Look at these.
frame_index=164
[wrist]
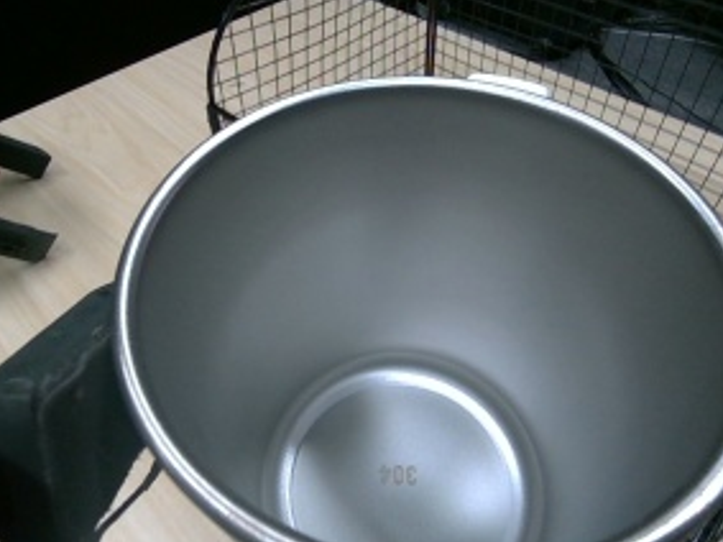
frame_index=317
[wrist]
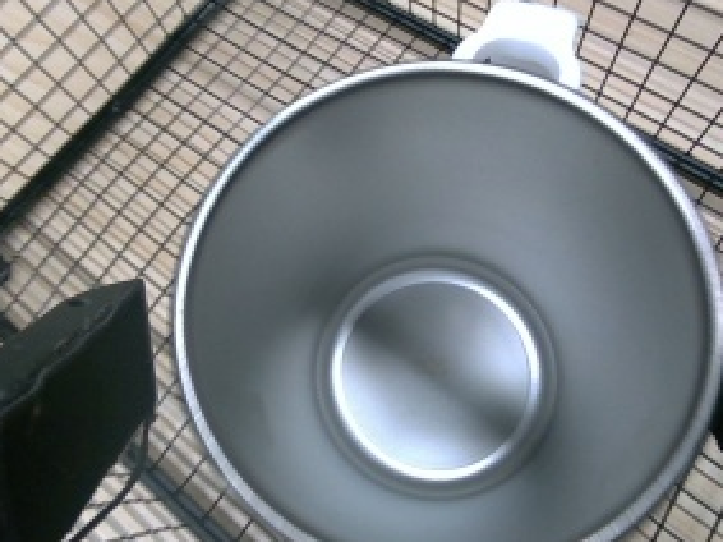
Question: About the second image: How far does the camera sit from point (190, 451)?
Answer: Approx. 19.4 centimeters

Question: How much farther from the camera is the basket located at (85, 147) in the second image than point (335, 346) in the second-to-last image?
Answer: 12.7 centimeters

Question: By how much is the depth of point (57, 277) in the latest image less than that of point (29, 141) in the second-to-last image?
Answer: 24.8 centimeters

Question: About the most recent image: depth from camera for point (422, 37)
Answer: Approx. 23.7 centimeters

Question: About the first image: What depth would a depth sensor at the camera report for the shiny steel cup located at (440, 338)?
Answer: Approx. 11.7 centimeters

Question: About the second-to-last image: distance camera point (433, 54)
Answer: Approx. 44.3 centimeters

